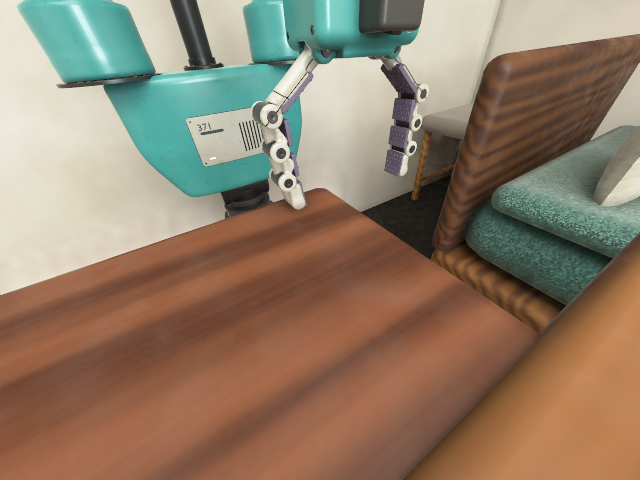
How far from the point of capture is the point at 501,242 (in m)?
0.735

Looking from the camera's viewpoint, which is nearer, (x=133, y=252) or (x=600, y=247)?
(x=133, y=252)

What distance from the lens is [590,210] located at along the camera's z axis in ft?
1.807

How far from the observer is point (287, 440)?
0.083m

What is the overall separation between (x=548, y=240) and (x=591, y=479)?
2.681 feet

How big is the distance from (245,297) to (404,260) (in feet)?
0.326

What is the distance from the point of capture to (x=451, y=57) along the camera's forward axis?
1.313m

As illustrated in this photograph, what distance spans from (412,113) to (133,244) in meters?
1.147

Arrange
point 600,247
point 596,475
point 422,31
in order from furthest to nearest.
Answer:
point 422,31
point 600,247
point 596,475

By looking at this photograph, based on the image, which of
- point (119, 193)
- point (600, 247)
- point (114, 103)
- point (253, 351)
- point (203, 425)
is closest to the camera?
point (203, 425)

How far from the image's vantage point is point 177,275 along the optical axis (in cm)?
15.1

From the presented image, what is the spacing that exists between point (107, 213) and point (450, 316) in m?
1.144

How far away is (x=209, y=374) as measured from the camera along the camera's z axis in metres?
0.102

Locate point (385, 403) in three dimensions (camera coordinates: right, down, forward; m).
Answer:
(0.025, 0.063, 0.089)

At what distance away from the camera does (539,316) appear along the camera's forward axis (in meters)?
0.697

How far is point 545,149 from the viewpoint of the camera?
88.9 cm

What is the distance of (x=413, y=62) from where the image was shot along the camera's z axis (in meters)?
1.203

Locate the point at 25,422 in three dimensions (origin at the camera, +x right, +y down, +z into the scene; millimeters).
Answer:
(-118, 73, 93)

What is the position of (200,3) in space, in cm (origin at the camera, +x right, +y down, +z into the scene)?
(-36.6, -72.5, 71.1)

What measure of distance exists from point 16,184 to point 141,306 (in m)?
1.025

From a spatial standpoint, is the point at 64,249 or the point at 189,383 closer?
the point at 189,383

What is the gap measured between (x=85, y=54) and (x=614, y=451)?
2.140 ft
